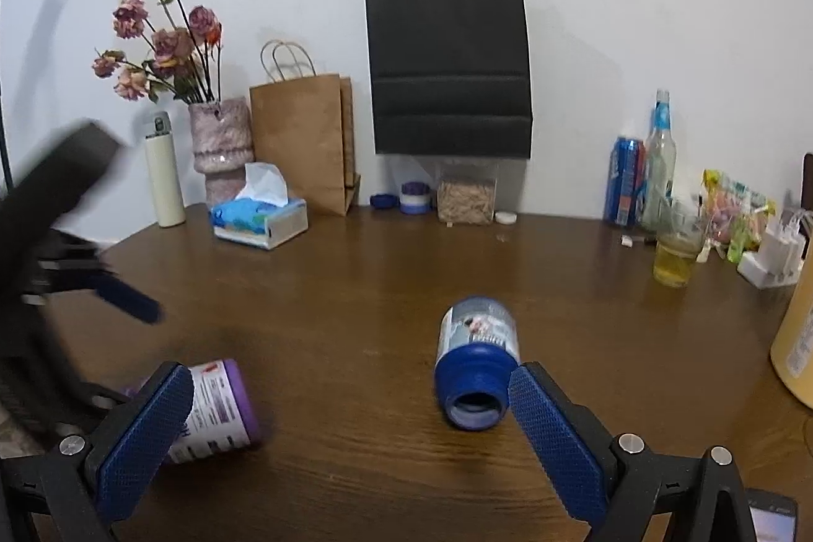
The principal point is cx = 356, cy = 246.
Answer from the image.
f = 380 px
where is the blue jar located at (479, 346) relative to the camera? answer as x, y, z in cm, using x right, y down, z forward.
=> (8.6, 6.4, 24.1)
